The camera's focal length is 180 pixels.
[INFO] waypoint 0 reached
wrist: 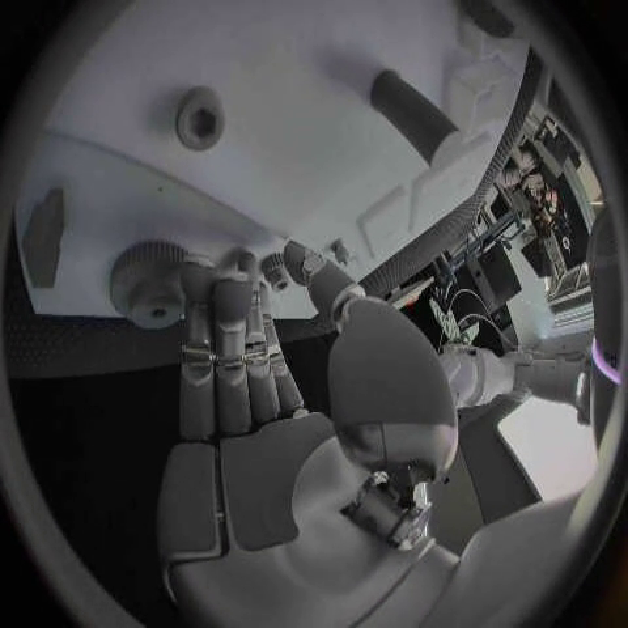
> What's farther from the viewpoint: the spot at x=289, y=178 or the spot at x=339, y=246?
spot at x=339, y=246
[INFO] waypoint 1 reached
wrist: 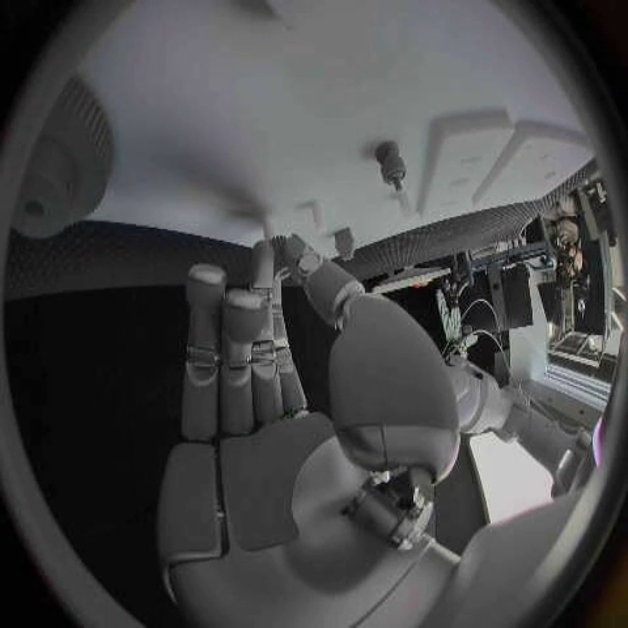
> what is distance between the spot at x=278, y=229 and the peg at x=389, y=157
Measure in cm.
10
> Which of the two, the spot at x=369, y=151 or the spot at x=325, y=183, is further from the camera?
spot at x=325, y=183
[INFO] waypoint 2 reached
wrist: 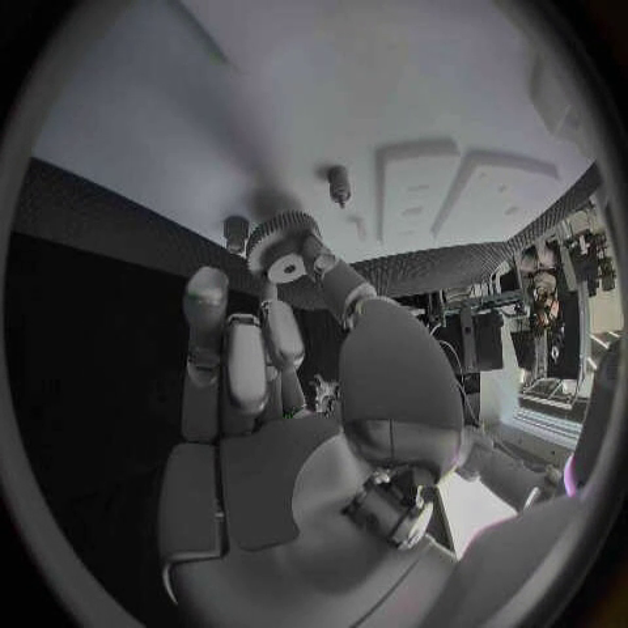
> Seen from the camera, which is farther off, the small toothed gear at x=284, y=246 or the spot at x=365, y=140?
small toothed gear at x=284, y=246
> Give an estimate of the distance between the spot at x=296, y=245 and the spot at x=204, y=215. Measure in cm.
8
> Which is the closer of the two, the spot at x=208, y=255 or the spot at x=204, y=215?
spot at x=204, y=215
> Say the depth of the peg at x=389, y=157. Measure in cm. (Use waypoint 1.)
7
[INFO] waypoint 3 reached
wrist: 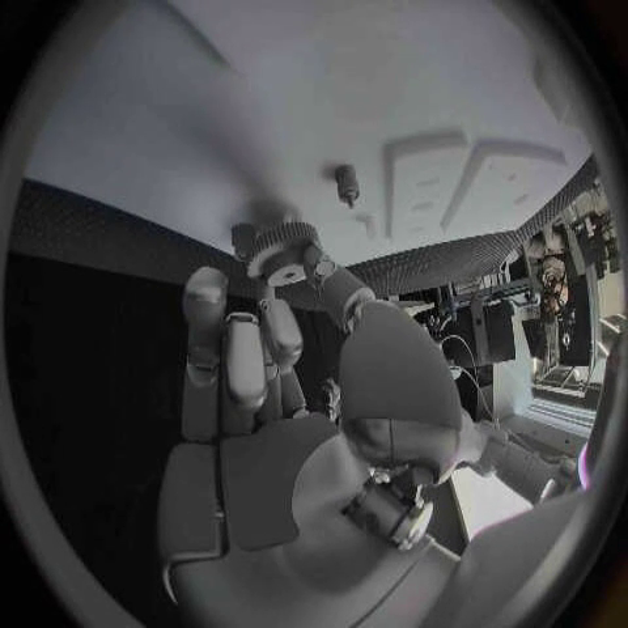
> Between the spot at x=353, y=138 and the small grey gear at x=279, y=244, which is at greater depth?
small grey gear at x=279, y=244
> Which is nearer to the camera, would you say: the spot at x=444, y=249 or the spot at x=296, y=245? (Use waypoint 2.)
spot at x=296, y=245
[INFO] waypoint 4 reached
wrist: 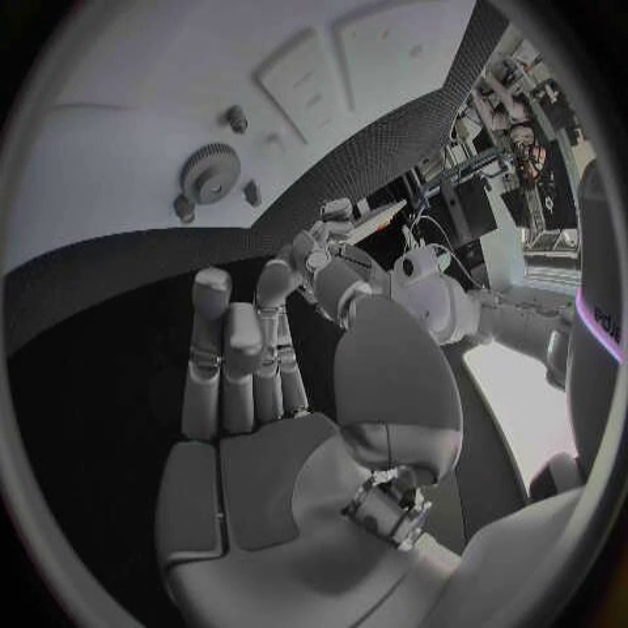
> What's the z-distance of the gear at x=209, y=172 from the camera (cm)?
12
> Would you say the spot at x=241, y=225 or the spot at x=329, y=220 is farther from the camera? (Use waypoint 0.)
spot at x=329, y=220
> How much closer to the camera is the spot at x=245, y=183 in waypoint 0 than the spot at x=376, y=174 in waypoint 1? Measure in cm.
3
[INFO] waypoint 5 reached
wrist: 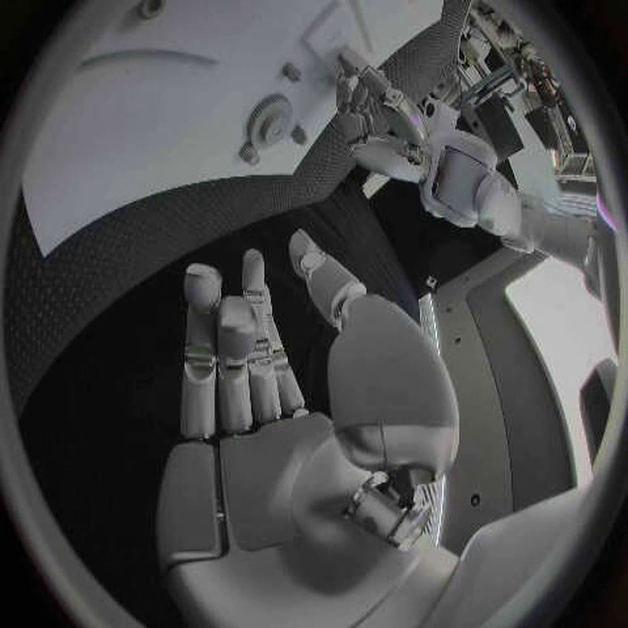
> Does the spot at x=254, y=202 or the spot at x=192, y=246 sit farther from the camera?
spot at x=254, y=202
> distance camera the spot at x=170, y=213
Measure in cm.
16
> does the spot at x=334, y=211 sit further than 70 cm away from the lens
Yes
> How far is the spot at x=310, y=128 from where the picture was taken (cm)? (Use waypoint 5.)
23
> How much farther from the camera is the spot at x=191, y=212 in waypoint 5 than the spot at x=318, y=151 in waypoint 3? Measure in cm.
11
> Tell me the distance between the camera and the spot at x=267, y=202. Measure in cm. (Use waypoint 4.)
27
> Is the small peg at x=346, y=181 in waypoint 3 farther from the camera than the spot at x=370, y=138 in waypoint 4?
No
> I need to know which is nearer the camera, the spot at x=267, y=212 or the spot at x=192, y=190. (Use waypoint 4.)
spot at x=192, y=190
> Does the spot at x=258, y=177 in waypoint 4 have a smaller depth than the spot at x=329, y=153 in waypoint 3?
No
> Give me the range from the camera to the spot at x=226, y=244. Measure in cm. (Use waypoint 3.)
15
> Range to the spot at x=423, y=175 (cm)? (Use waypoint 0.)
12
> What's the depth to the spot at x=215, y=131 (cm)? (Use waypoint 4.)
10
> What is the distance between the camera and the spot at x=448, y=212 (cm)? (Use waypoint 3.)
13
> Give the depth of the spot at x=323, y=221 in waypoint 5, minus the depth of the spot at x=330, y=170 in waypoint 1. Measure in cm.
160
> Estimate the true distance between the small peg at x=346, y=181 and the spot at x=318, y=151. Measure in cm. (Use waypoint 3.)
2
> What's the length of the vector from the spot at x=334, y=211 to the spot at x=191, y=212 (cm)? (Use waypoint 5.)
184
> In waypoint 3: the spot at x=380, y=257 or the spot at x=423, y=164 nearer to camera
spot at x=423, y=164
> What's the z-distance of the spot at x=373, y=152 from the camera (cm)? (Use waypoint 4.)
28
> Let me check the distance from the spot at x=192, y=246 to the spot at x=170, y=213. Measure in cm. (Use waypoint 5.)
9
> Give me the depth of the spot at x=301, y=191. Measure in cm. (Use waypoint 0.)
9
